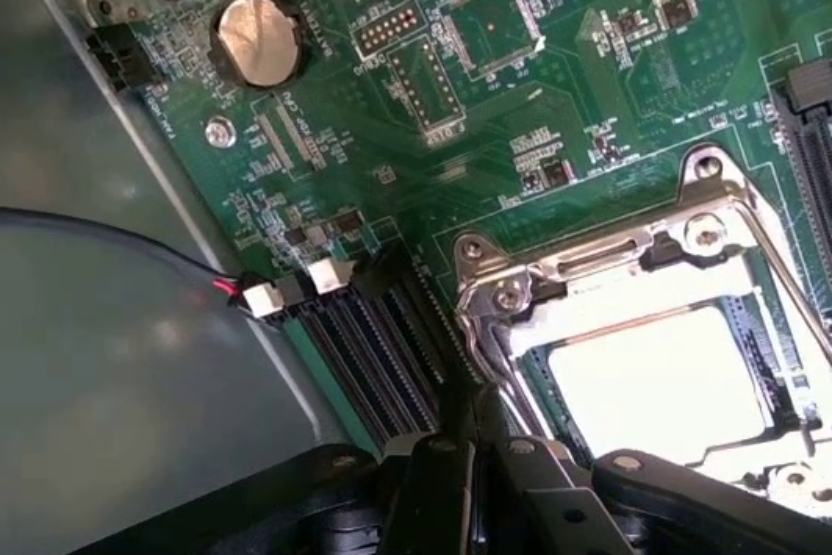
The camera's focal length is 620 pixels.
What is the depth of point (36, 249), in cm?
12.4
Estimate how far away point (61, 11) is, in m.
0.147
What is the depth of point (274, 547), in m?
0.091
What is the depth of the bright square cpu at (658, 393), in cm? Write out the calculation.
True span ≈ 4.2 cm
Opposite edges: (575, 418), (746, 368)
Span in pixels = √((746 − 575)² + (418 − 368)²) = 178 px
Distance from the camera = focal length × true span ÷ span in pixels = 620 × 4.2 ÷ 178 = 14.6 cm
